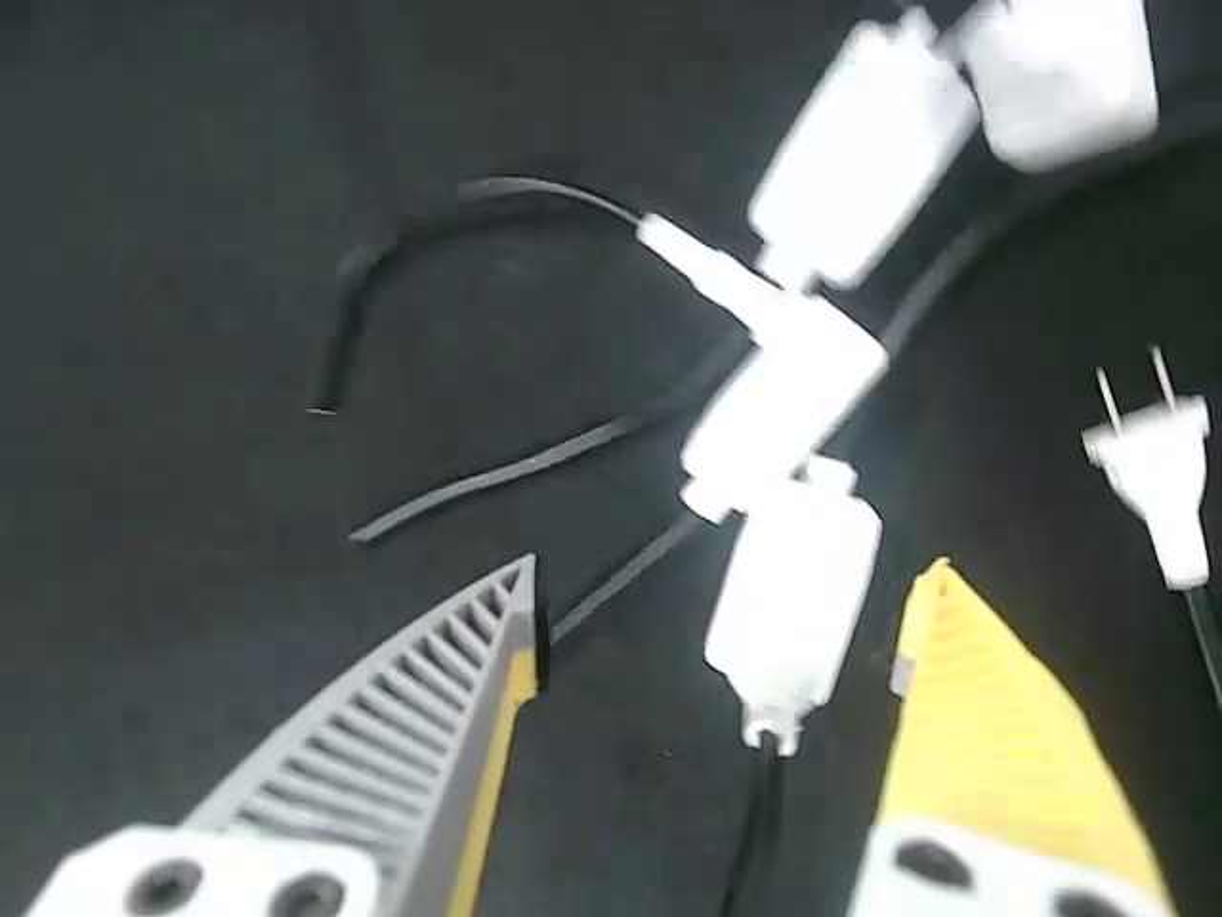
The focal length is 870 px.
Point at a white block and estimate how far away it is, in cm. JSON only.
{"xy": [795, 595], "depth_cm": 19.8}
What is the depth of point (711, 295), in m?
0.198
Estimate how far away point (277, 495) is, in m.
0.238
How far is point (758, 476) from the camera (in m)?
0.199
